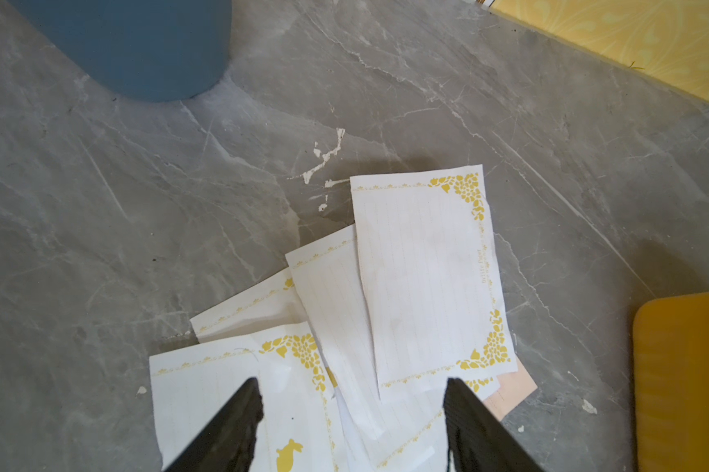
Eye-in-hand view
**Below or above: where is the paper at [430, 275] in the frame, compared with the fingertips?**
Above.

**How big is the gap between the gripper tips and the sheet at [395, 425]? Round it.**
Approximately 11cm.

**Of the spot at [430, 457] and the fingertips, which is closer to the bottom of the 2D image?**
The spot at [430, 457].

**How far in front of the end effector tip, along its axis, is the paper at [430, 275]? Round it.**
Approximately 11cm.

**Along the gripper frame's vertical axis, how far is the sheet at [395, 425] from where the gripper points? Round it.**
9cm down.

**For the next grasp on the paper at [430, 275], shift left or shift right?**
Right.

